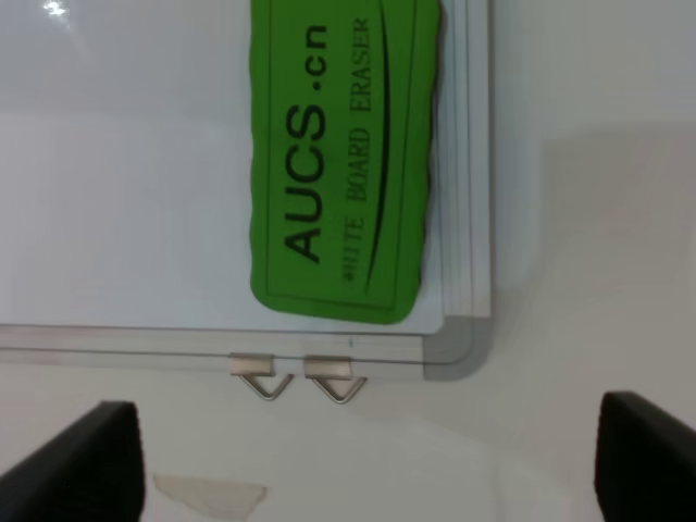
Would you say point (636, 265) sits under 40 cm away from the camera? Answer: yes
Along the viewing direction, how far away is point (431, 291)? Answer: 26.0 cm
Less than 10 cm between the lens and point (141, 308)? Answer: no
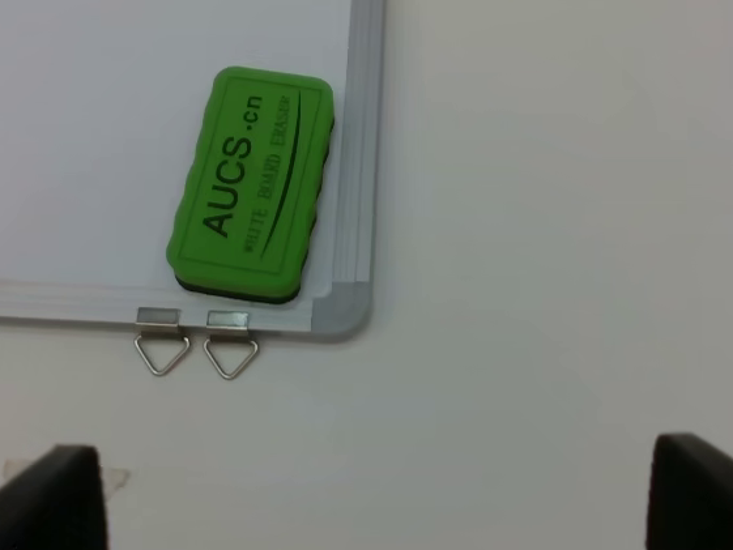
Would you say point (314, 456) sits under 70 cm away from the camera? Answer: yes
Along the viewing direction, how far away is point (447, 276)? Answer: 37.7 cm
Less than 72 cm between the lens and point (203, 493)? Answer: yes
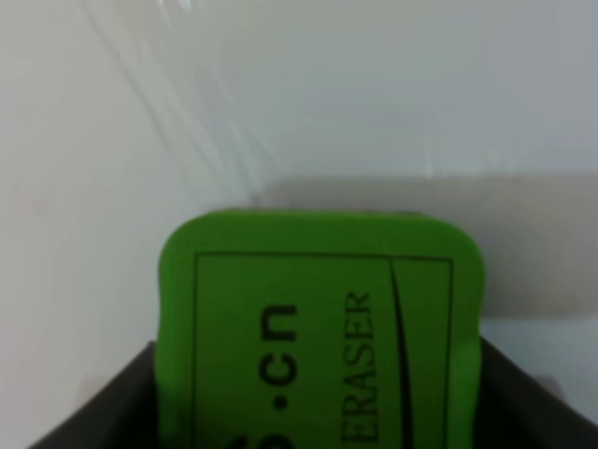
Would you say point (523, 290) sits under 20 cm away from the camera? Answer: yes
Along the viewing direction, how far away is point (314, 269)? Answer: 8.9 cm
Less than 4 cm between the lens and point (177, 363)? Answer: no
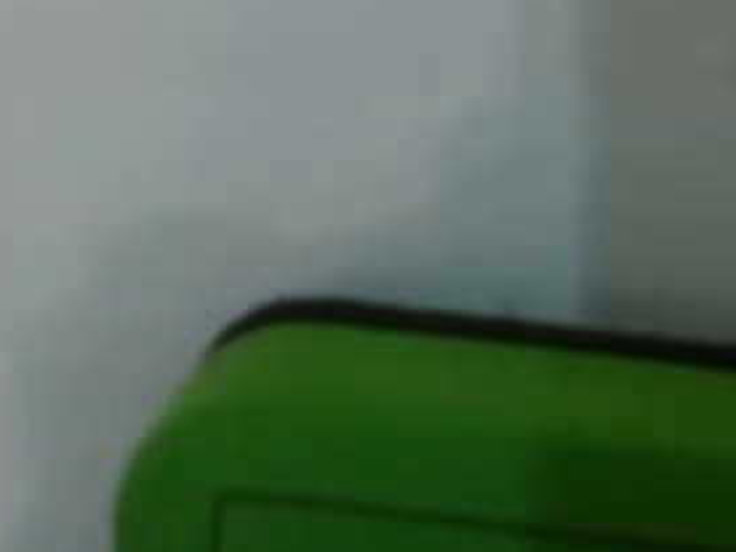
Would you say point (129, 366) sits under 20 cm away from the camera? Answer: yes
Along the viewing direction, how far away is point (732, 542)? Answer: 11.1 cm
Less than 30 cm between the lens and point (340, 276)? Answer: yes
